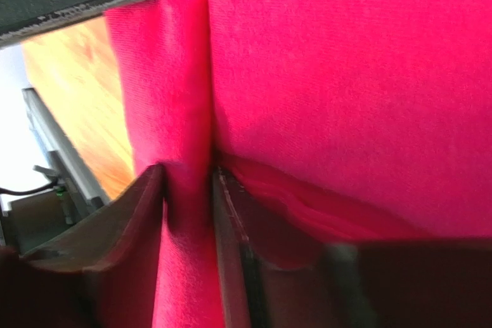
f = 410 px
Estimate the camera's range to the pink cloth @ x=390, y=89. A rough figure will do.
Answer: about 3 inches
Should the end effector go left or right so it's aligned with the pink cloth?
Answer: right
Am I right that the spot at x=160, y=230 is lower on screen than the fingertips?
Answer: yes
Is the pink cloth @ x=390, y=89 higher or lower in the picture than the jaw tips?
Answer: higher
